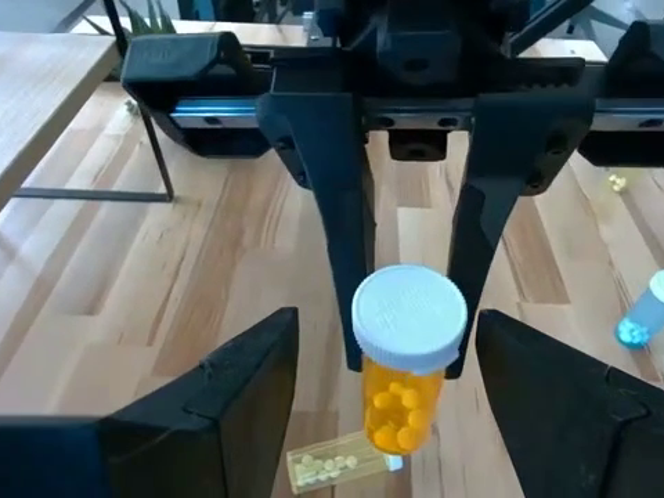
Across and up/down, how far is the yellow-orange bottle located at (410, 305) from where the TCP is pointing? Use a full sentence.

You point straight at the yellow-orange bottle located at (410, 305) after moving 0.2 cm right and 1.0 cm up.

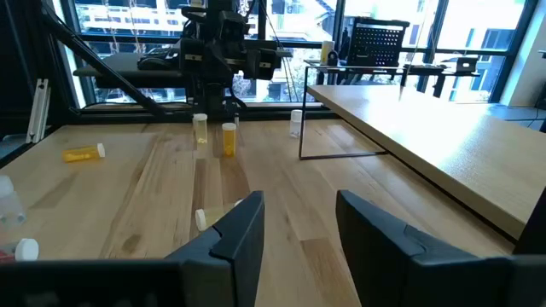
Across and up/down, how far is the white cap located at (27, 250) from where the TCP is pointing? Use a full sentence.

You point straight at the white cap located at (27, 250) after moving 27.0 cm left and 13.6 cm down.

